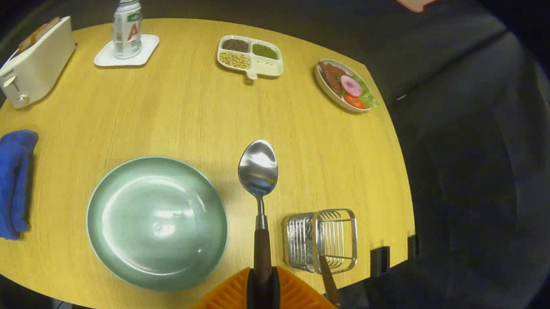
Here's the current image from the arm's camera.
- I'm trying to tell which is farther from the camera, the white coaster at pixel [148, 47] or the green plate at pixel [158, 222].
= white coaster
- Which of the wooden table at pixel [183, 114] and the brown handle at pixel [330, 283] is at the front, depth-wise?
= brown handle
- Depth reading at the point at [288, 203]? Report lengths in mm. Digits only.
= 361
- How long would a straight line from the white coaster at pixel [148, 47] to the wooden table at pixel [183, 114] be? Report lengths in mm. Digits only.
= 250
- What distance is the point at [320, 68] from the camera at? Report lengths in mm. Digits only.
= 546
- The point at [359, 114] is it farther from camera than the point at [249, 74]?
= yes
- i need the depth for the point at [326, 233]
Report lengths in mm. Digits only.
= 357
